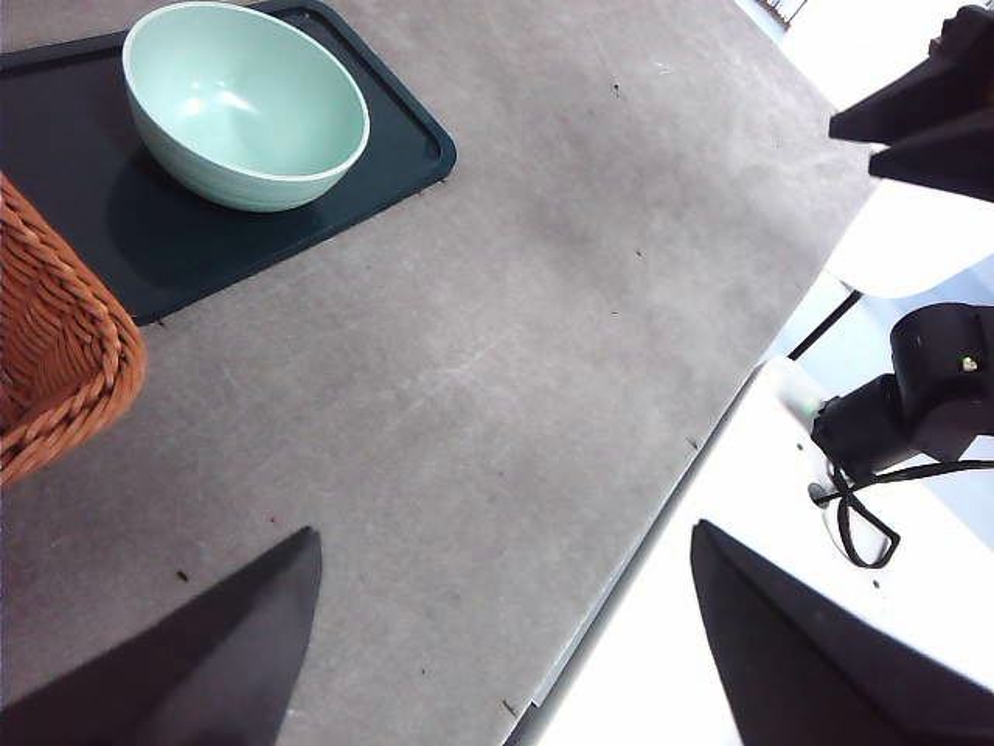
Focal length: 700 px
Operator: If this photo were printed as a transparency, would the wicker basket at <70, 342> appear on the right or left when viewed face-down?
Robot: right
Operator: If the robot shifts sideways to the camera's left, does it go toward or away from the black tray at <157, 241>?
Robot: toward
